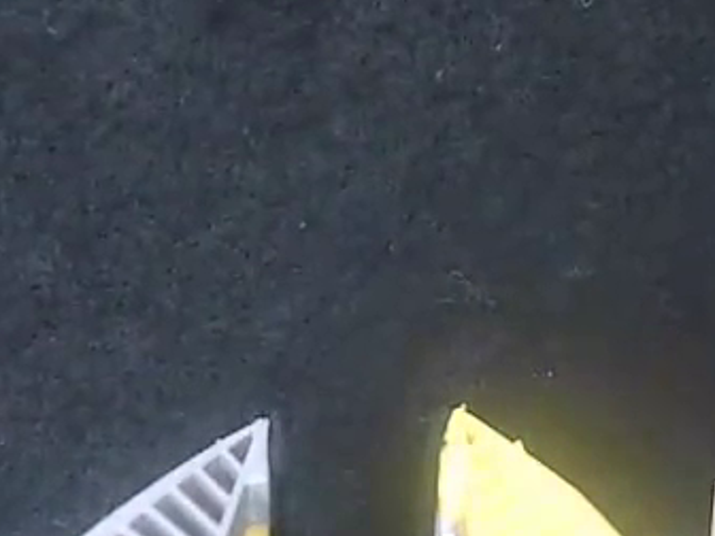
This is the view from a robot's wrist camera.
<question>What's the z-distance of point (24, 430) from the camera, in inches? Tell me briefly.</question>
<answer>From where the picture was taken, point (24, 430) is about 6.4 in away.</answer>
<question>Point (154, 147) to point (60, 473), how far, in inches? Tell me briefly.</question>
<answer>The distance of point (154, 147) from point (60, 473) is about 2.3 in.</answer>
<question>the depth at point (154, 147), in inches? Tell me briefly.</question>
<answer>Measured from the camera, point (154, 147) is 6.8 in away.</answer>
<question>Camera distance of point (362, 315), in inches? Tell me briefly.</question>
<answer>The camera is separated from point (362, 315) by 6.8 in.</answer>
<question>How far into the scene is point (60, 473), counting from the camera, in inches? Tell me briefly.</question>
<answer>Point (60, 473) appears at a camera distance of 6.4 in.</answer>
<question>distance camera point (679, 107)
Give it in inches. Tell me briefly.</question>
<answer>The distance between the lens and point (679, 107) is 7.4 in.</answer>
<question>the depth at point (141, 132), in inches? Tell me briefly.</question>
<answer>Seen from the camera, point (141, 132) lies at a depth of 6.8 in.</answer>
